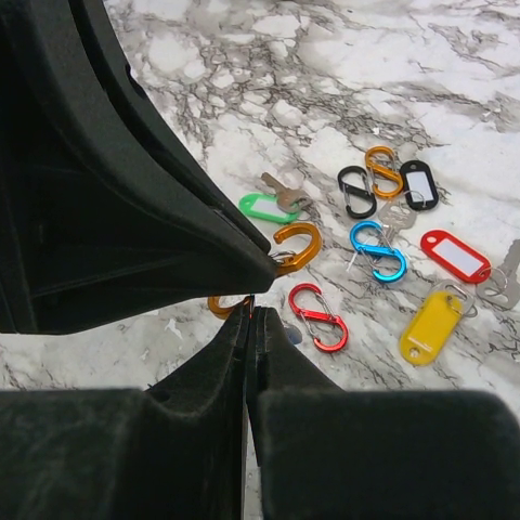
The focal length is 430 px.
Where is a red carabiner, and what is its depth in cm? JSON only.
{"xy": [327, 316], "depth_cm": 26.7}
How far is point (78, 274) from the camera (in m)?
0.114
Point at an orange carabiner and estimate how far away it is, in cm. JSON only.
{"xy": [377, 168], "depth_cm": 32.1}
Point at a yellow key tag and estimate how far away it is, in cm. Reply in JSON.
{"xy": [426, 335], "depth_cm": 24.9}
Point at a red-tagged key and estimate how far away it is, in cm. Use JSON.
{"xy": [457, 257], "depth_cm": 27.2}
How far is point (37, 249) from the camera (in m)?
0.106
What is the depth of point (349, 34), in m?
0.427
